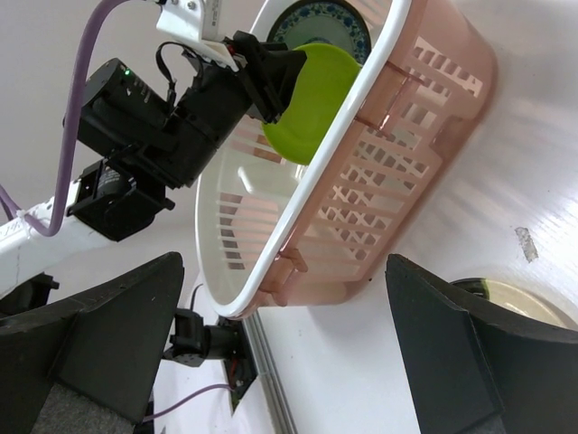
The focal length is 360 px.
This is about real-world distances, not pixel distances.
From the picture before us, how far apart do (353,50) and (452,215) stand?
0.907 ft

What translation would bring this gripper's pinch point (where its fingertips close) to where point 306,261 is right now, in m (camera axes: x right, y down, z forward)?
(0.015, 0.027, 0.195)

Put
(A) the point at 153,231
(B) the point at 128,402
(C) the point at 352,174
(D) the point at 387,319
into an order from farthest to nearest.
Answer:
(A) the point at 153,231 → (D) the point at 387,319 → (C) the point at 352,174 → (B) the point at 128,402

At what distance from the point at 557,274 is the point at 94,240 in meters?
0.416

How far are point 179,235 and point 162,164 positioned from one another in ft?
1.871

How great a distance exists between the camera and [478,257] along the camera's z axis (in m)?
0.325

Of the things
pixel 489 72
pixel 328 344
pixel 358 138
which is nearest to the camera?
pixel 358 138

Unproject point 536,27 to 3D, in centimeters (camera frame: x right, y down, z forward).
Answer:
(22.2, -17.3, 32.5)

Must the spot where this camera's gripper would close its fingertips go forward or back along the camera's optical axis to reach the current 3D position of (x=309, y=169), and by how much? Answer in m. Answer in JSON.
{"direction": "forward", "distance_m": 0.139}

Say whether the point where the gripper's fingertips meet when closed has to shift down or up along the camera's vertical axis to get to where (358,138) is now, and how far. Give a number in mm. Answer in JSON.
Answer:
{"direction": "up", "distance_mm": 78}

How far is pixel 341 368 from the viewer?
0.442 m

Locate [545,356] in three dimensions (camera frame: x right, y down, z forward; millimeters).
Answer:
(38, 22, 53)

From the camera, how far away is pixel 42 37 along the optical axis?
56.0cm

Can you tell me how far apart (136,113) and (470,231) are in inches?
12.53

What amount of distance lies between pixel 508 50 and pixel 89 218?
43.5 centimetres

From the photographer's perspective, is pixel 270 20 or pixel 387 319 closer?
pixel 387 319

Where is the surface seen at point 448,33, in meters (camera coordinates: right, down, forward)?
(0.121, -0.144, 0.280)

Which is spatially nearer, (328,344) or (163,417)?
(328,344)

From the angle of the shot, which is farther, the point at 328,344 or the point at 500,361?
the point at 328,344

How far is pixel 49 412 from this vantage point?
0.071 meters

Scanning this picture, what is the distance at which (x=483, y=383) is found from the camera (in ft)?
0.233

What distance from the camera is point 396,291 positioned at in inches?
5.22

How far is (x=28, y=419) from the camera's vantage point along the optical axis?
0.223 feet

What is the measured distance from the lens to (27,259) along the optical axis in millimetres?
363

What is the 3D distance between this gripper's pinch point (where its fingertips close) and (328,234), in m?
0.193

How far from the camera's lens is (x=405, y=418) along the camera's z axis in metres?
0.353

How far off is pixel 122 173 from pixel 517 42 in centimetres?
39.3
